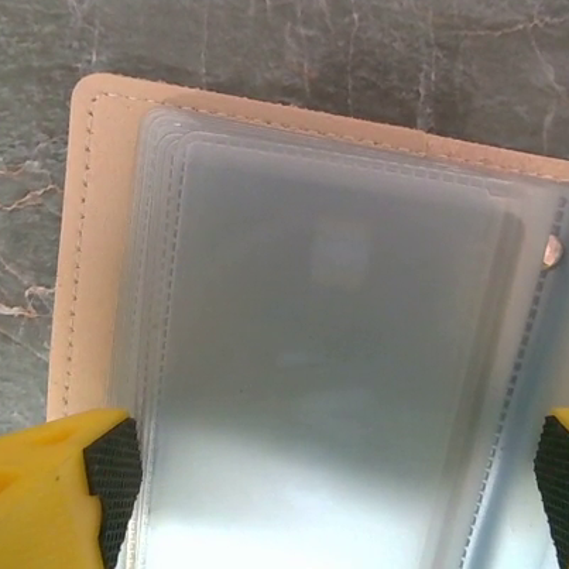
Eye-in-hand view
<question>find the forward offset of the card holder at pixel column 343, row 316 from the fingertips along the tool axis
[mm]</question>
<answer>Approximately 5mm</answer>
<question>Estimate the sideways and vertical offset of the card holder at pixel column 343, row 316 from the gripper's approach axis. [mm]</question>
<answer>Right: 1mm, up: 20mm</answer>
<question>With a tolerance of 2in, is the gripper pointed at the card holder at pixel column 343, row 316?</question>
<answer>Yes</answer>
